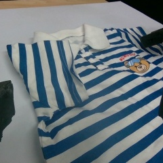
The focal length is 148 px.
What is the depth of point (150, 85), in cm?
21.1
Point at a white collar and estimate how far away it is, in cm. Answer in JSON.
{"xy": [92, 33], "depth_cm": 27.5}
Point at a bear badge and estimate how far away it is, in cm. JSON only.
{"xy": [136, 64], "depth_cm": 24.5}
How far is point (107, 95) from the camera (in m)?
0.186
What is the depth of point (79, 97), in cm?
15.8
